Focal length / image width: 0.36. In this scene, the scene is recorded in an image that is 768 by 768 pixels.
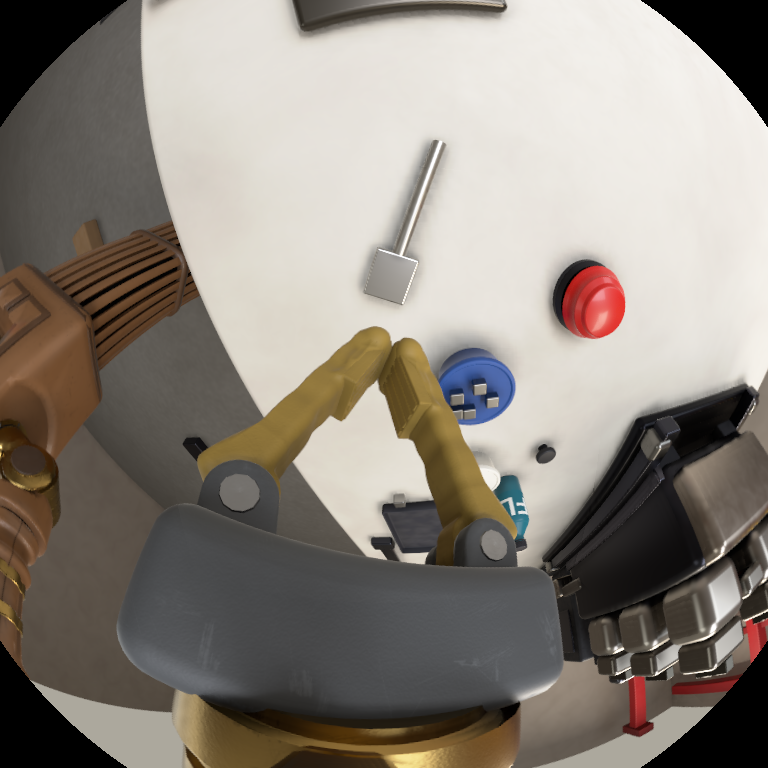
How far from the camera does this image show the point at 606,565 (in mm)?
558

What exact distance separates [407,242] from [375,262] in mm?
45

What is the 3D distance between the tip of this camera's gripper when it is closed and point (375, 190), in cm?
23.5

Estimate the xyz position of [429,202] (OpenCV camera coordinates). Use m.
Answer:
(0.051, -0.202, 0.262)

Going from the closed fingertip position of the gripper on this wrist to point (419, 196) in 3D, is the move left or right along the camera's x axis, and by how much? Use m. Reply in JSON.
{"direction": "right", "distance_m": 0.036}

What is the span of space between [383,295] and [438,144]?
0.19 metres

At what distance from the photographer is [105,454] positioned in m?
2.54

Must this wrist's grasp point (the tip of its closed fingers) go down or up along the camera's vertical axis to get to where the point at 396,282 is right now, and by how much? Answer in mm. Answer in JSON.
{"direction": "up", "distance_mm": 105}

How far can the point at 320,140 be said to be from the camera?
0.720 feet

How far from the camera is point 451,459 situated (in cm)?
8.6

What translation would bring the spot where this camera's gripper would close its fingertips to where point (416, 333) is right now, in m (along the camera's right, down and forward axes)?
(0.043, -0.054, 0.231)

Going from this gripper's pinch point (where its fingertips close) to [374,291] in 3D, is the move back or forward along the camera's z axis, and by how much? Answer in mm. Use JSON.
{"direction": "forward", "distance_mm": 184}

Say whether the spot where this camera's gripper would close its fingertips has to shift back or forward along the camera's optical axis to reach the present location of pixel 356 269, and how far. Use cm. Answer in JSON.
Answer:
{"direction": "forward", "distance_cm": 18.2}

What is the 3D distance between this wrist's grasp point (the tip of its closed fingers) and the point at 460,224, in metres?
0.24

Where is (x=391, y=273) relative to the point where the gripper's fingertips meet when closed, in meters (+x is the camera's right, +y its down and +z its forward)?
(0.008, -0.114, 0.171)

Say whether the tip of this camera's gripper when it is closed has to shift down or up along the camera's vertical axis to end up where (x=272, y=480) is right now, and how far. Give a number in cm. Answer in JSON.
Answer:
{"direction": "down", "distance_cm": 3.5}

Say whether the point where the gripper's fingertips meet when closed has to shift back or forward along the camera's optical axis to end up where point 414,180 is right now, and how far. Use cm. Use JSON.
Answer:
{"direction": "forward", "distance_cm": 11.3}

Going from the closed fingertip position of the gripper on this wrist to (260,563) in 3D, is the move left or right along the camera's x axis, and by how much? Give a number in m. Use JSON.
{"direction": "left", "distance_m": 0.019}

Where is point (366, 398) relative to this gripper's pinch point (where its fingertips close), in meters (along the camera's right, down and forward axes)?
(-0.028, 0.037, 0.306)
